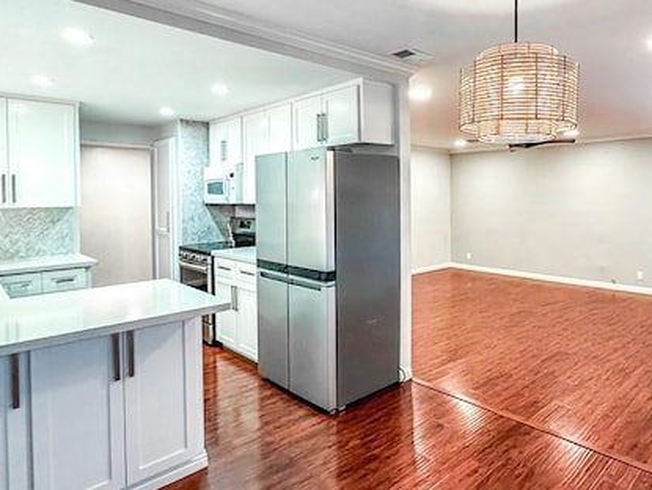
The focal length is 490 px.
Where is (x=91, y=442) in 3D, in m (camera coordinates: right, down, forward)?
(-1.12, 0.96, 2.46)

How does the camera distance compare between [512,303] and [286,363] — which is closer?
[286,363]

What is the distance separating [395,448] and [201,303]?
146 centimetres

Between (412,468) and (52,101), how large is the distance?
14.6ft

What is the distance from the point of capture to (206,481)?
2.72 meters

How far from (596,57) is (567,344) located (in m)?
2.87

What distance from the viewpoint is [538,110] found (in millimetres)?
1966

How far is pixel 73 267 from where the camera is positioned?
4.58m

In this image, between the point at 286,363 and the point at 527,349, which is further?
the point at 527,349

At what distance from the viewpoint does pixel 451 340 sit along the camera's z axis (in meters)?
5.24

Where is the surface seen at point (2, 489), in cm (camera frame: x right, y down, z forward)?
(-138, 106, 223)

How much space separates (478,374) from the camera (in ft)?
13.6

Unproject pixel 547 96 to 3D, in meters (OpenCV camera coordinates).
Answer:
(0.92, -0.61, 1.97)

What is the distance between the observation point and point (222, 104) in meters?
4.91

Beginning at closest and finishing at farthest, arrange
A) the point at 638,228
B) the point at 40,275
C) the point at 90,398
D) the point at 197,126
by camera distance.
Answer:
the point at 90,398
the point at 40,275
the point at 197,126
the point at 638,228

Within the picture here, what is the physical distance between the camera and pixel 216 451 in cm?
304

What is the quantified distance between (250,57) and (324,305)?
172 cm

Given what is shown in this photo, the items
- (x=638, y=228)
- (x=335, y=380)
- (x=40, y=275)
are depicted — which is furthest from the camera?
(x=638, y=228)

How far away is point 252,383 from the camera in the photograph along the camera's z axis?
4.17 m

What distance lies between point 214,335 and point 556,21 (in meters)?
4.19

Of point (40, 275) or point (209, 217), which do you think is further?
point (209, 217)

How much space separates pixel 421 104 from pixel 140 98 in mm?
2806

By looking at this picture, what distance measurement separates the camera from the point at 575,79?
2079 millimetres
